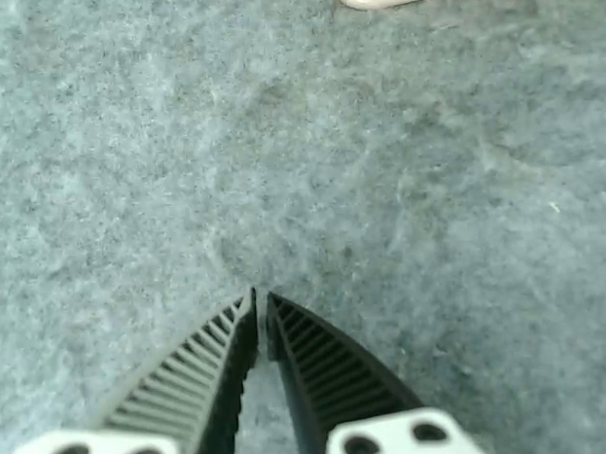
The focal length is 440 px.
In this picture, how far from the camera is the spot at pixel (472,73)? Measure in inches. About 5.9 in
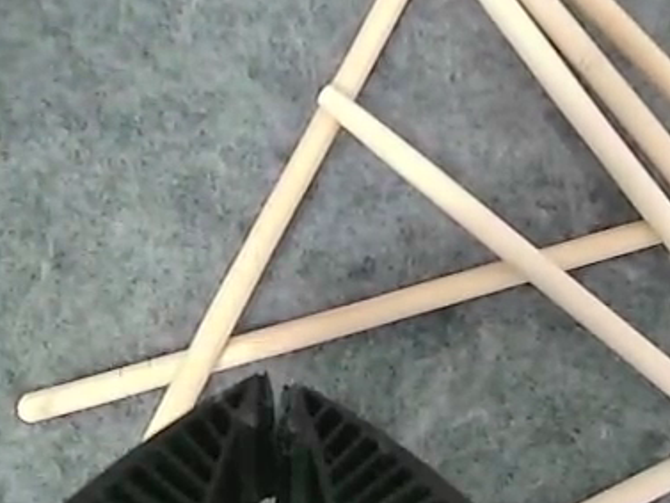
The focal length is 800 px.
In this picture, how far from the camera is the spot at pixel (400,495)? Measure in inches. About 4.0 in
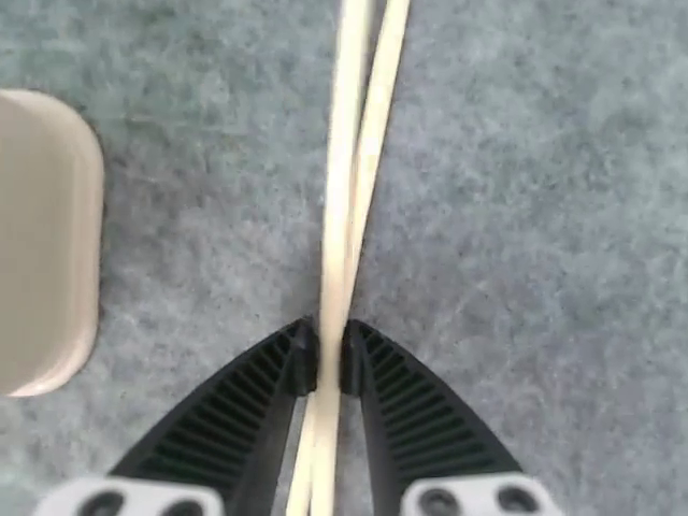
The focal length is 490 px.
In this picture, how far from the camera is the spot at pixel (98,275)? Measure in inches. About 5.5 in
